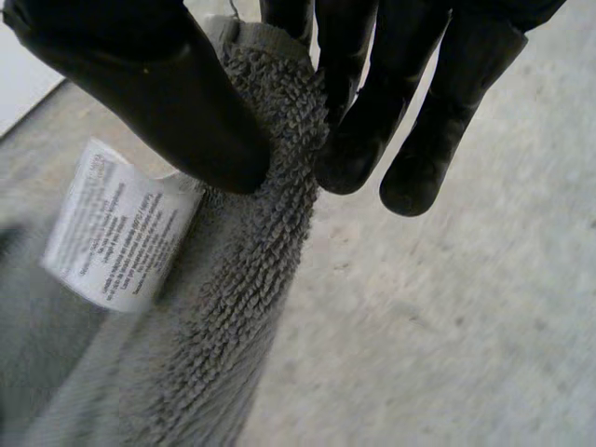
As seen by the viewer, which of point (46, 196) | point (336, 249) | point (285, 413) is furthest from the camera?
point (46, 196)

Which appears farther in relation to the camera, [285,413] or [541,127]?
[541,127]

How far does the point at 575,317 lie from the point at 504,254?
0.12 metres

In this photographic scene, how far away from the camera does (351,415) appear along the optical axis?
49.5 cm

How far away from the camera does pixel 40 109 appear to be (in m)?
0.81

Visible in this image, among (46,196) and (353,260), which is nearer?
(353,260)

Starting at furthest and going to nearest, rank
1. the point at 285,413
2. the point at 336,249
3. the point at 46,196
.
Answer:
the point at 46,196
the point at 336,249
the point at 285,413

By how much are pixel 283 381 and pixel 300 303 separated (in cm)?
11.4

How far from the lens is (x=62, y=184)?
0.71 meters

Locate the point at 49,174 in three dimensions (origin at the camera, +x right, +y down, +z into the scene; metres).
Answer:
(-0.492, -0.092, 0.731)

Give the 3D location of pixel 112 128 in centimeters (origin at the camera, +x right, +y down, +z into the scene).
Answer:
(-37.9, -19.0, 75.7)

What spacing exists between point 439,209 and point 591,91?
36.2cm

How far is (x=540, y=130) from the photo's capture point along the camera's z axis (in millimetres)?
627

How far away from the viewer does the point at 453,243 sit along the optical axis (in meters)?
0.57

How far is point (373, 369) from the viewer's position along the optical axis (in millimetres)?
515

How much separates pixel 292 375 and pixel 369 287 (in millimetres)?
172

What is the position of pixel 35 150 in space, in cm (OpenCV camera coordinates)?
(-54.5, -14.8, 76.5)

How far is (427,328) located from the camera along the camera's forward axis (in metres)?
0.53

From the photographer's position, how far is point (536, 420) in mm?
467

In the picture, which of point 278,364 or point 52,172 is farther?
point 52,172

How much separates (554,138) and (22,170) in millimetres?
1011

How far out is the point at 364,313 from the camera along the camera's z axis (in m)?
0.55

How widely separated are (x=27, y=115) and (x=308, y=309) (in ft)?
2.50
